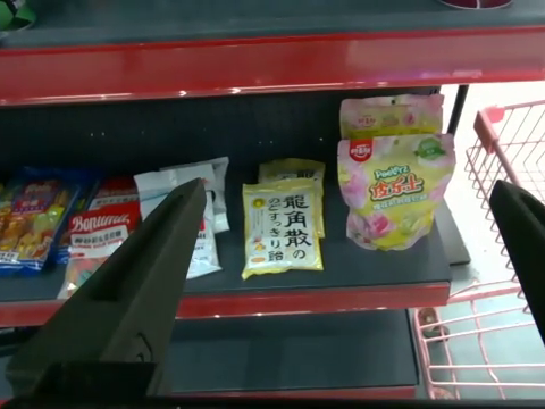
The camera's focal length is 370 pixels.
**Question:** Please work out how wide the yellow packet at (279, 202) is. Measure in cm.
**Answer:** 12.1 cm

